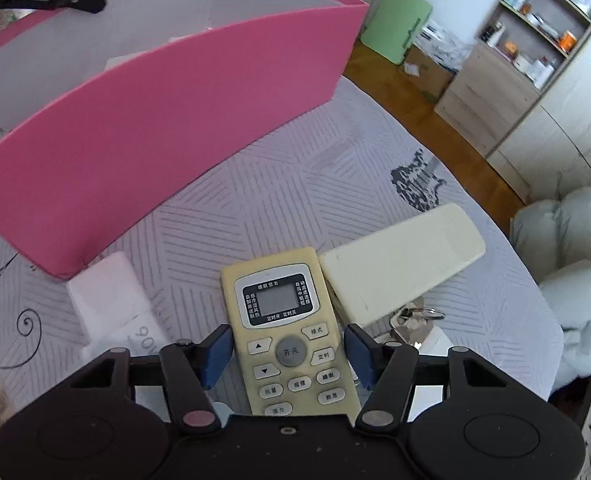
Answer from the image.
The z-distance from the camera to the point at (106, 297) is 14.4 centimeters.
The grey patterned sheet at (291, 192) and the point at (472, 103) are 177.8 centimeters apart.
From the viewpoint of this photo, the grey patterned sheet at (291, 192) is 22.8 centimeters away.
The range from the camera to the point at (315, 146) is 25.6 centimeters.
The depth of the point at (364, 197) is 24.2 centimeters.
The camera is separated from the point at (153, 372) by 8.3 centimeters.
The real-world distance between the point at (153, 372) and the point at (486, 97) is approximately 190.7 centimeters.
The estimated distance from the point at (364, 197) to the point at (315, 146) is 6.2 centimeters.
